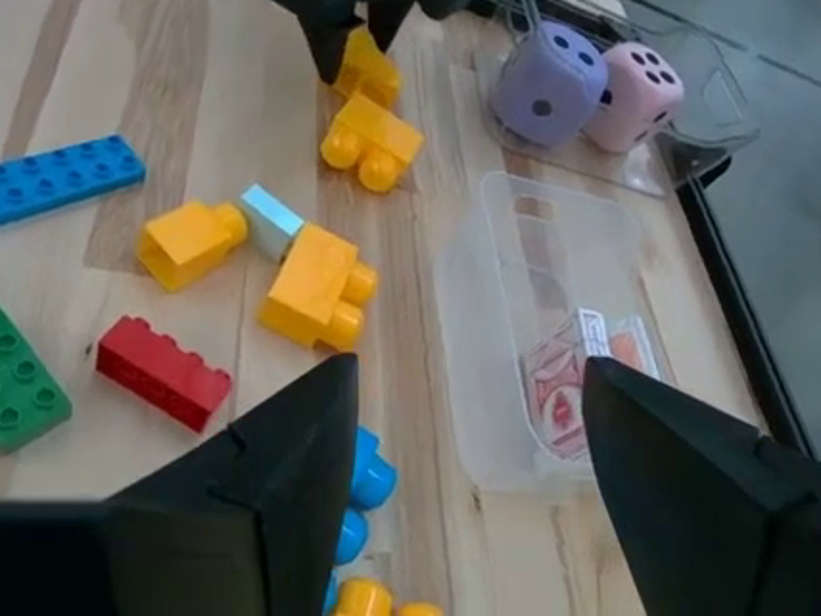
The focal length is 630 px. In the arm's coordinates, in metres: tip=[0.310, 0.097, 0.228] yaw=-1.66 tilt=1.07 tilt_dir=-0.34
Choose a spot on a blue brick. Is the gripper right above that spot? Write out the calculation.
Blue brick: at (12, 190)
Going straight down, the gripper lands at: (216, 604)
Offset right in the image ≈ -0.148 m
Offset up in the image ≈ 0.185 m
Image right, in the arm's axes = (cos(yaw), sin(yaw)) = (cos(-1.66), sin(-1.66)) = (-0.089, -0.996)
Image up, in the arm's axes = (-sin(yaw), cos(yaw)) = (0.996, -0.089)
Move = offset right * image right + offset up * image up = -0.148 * (-0.089, -0.996) + 0.185 * (0.996, -0.089) = (0.197, 0.131) m
New position = tip + move = (0.310, 0.097) + (0.197, 0.131) = (0.507, 0.228) m
Length of the move = sqrt(0.197^2 + 0.131^2) = 0.237 m
Lined up (within 0.02 m)? 0.237 >= 0.02, so no
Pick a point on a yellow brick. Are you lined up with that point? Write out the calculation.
Yellow brick: at (187, 240)
Going straight down, the gripper lands at: (216, 604)
Offset right in the image ≈ -0.055 m
Offset up in the image ≈ 0.171 m
Image right, in the arm's axes = (cos(yaw), sin(yaw)) = (cos(-1.66), sin(-1.66)) = (-0.089, -0.996)
Image up, in the arm's axes = (-sin(yaw), cos(yaw)) = (0.996, -0.089)
Move = offset right * image right + offset up * image up = -0.055 * (-0.089, -0.996) + 0.171 * (0.996, -0.089) = (0.175, 0.040) m
New position = tip + move = (0.310, 0.097) + (0.175, 0.040) = (0.485, 0.137) m
Length of the move = sqrt(0.175^2 + 0.040^2) = 0.180 m
Lined up (within 0.02 m)? 0.180 >= 0.02, so no
